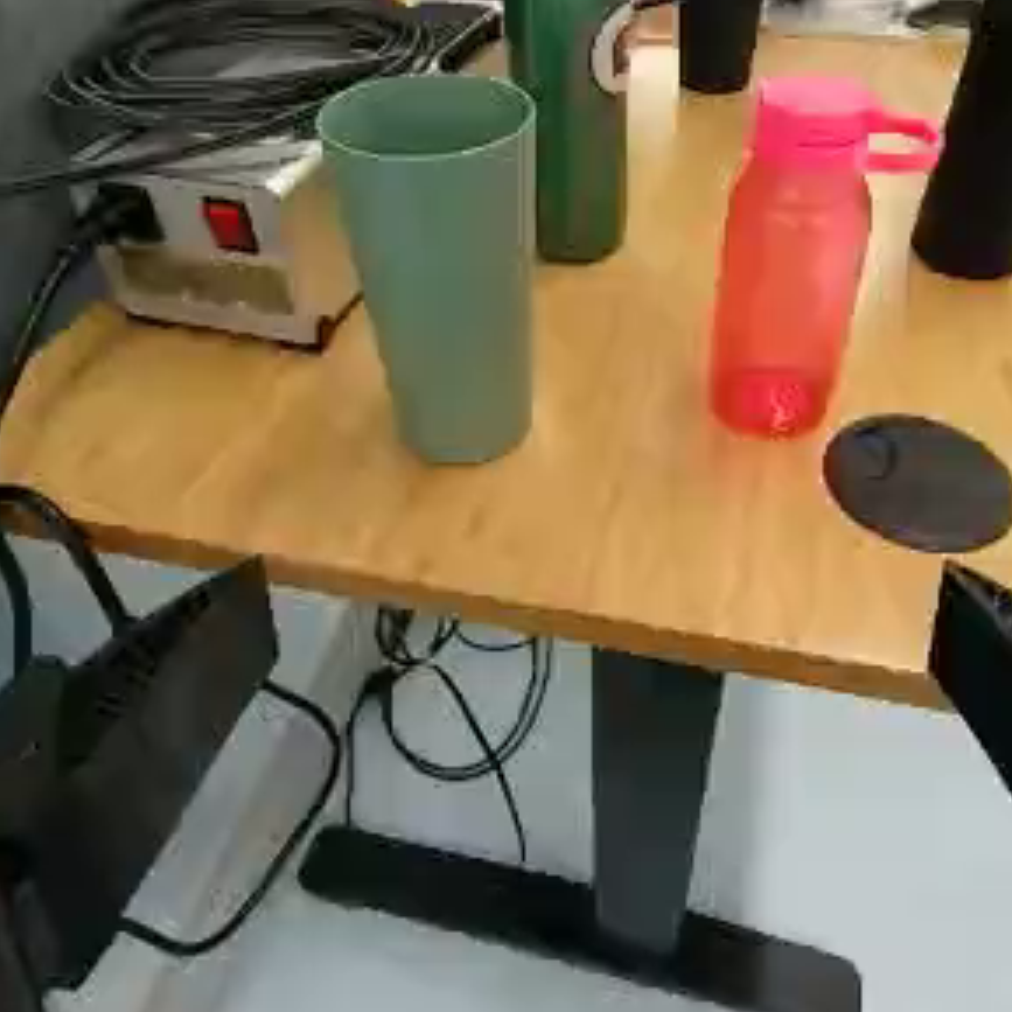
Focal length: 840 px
After flipping this image so left swaps with right, is the pink bottle near x=796, y=236 on the left or right? -> Left.
Which way should the wrist shift in the image, left or right, to go from hovering above the pink bottle near x=796, y=236 to hovering above the green cup near x=460, y=372? -> Left.
